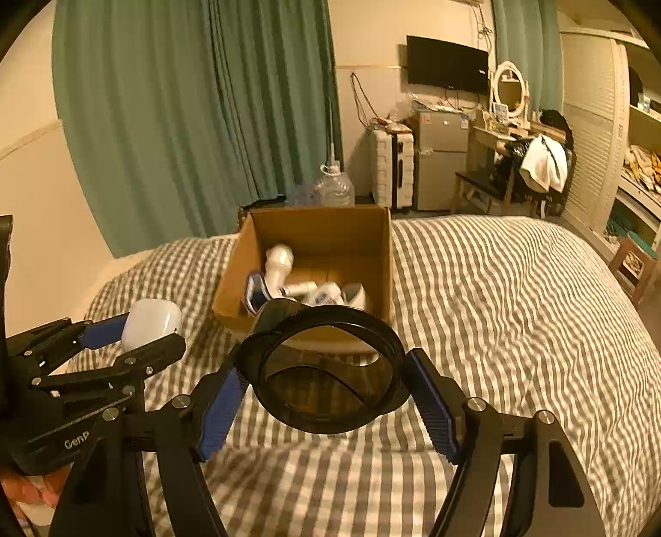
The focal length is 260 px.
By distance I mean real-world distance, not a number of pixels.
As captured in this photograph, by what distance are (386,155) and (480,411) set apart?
1844mm

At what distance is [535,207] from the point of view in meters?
1.333

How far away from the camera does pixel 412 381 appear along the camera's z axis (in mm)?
94

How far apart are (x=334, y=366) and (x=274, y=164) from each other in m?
2.333

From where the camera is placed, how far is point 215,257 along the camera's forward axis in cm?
50.7

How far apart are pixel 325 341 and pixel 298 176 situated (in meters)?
2.306

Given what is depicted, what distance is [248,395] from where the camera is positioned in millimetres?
314

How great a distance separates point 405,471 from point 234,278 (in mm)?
319

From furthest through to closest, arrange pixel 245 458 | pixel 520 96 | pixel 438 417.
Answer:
pixel 520 96 > pixel 245 458 > pixel 438 417

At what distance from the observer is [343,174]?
1699mm

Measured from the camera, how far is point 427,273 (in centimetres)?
41.0

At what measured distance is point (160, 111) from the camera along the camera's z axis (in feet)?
3.265

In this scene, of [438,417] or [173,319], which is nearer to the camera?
[438,417]

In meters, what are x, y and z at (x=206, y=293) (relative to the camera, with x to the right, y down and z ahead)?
(-0.228, 0.043, 0.446)

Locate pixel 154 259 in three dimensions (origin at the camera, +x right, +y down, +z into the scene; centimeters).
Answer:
(-36.6, -2.2, 46.1)

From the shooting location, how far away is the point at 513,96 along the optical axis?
1549mm

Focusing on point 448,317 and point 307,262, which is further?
point 307,262

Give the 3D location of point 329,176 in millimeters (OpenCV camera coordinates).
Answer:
(-9, -587, 1622)

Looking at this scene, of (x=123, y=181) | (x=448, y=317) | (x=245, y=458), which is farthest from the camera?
(x=123, y=181)

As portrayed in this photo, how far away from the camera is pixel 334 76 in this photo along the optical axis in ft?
5.537

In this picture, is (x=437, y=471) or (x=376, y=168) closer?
(x=437, y=471)

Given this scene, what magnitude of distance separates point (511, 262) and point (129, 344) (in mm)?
558

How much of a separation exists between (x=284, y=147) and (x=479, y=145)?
163.4 centimetres
